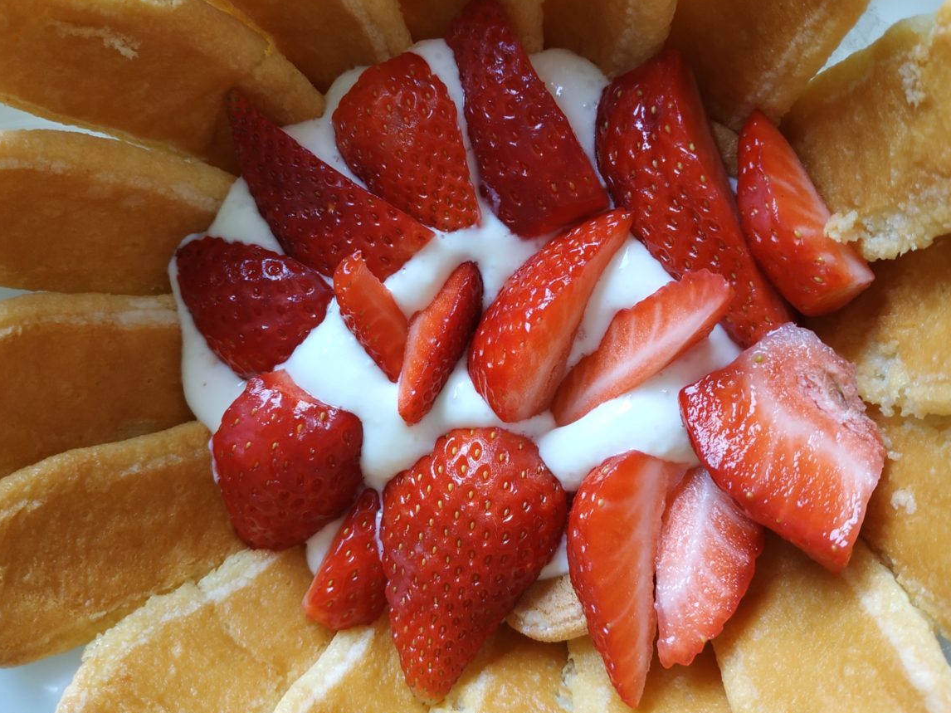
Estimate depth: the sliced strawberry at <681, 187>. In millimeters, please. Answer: ~255mm
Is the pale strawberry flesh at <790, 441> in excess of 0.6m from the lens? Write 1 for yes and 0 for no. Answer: 0
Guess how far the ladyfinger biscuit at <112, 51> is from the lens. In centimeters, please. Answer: ~25.1cm
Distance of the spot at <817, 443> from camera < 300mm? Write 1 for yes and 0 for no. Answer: 1
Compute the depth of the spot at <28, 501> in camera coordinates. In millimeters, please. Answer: ~259mm
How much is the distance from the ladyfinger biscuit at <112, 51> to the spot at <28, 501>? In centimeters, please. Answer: ~9.0cm
